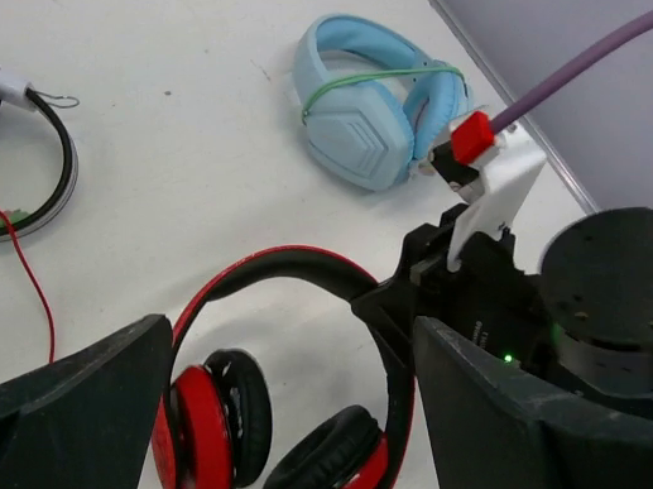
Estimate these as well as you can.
Q: Suppose the photo is turned upside down. Does the headphones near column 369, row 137 end up nearer the top than the black ear cup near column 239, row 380?
A: no
Q: The arm nudges the headphones directly toward the black ear cup. In which image direction does the headphones move, left or right?
A: left
Q: If a depth cutoff kept only the closer of the headphones and the black ear cup, would the headphones be cut out?
A: yes
Q: From the wrist camera's view, on which side of the gripper, right or left, could another object sit while sharing the headphones's side?
A: right
Q: If you slide a sheet of paper up over the printed photo from its bottom edge, which of the headphones or the black ear cup gets hidden first?
A: the black ear cup
